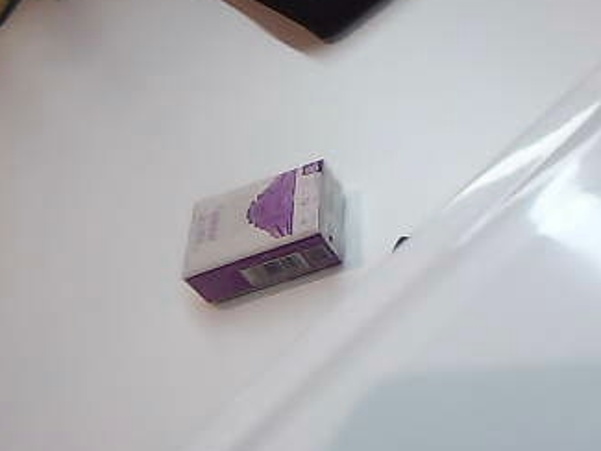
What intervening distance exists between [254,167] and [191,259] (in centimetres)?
9.7

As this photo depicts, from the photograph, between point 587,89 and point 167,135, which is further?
point 167,135

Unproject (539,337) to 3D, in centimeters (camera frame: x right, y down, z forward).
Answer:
(9.3, 4.4, 32.0)

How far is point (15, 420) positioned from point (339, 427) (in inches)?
7.35

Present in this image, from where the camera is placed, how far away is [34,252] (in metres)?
0.538

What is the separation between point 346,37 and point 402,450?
1.002 feet

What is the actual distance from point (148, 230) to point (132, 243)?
0.012 meters

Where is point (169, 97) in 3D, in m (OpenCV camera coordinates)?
(-0.088, -0.086, 0.598)

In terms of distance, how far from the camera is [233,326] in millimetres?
409

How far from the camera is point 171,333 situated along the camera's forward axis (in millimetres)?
426

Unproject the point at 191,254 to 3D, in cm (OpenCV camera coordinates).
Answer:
(-5.2, 1.4, 41.7)

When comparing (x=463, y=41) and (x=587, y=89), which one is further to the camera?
(x=463, y=41)

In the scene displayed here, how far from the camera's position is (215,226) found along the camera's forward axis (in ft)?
1.382

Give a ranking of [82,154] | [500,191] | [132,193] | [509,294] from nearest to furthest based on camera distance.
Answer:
[509,294], [500,191], [132,193], [82,154]

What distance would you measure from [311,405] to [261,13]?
350 millimetres

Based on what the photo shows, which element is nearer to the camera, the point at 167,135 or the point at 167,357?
the point at 167,357

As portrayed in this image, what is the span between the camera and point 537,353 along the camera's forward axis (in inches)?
12.39

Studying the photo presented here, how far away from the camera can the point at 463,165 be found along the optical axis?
41.0cm

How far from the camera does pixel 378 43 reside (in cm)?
52.1

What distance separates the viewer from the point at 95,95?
649 mm

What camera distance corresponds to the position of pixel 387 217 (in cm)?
41.1

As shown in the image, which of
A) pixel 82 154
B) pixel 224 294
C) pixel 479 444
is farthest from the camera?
pixel 82 154

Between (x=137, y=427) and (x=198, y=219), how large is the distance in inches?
4.19
